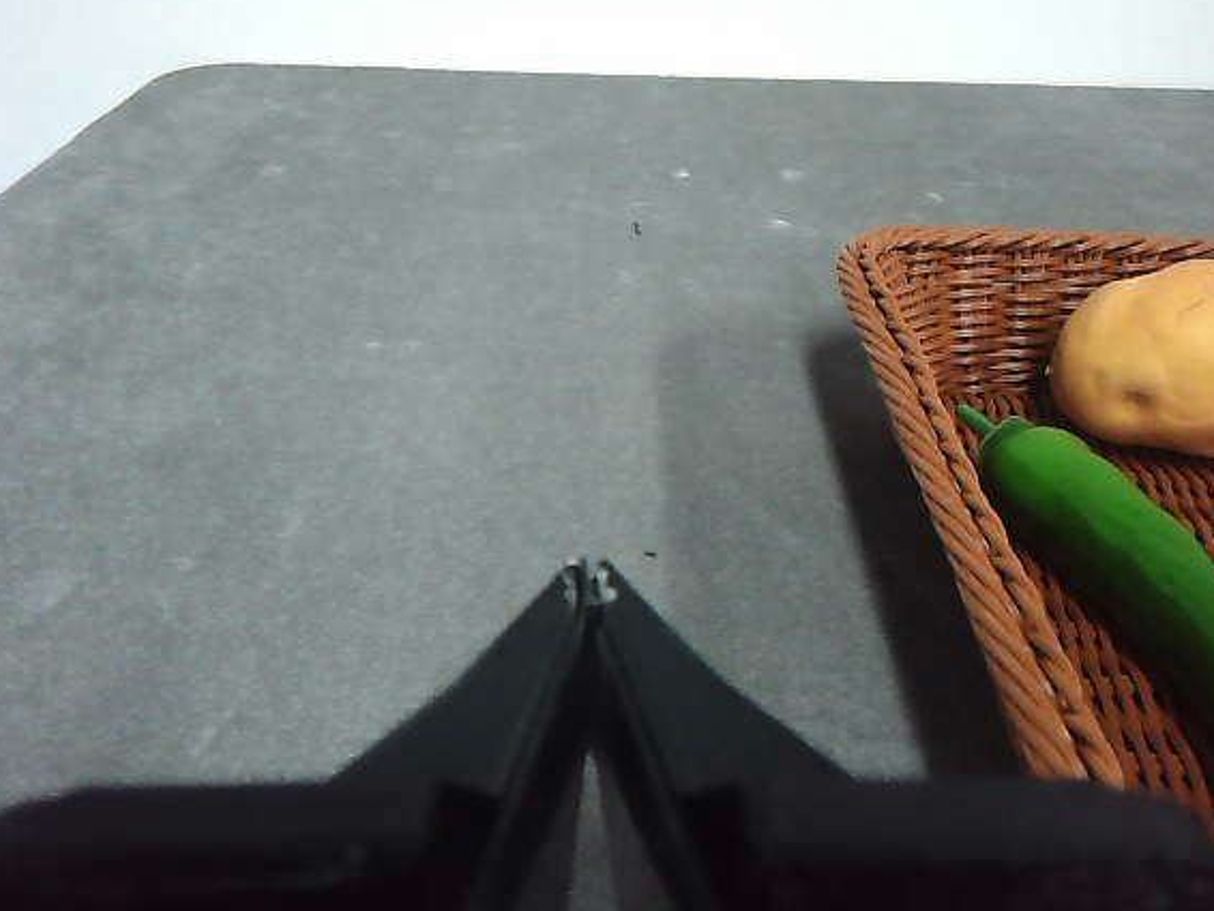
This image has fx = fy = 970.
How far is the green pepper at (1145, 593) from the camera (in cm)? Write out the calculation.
Physical size: about 2.9 cm
Edge pixels: (1111, 619), (1203, 549)
Size in pixels = sqrt((1203 - 1111)^2 + (619 - 549)^2) = 116 px
Depth = focal length * physical size / size in pixels = 970 * 2.9 / 116 = 24.2 cm
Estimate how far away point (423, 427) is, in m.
0.357
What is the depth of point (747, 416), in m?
0.368
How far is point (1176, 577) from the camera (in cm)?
24.6
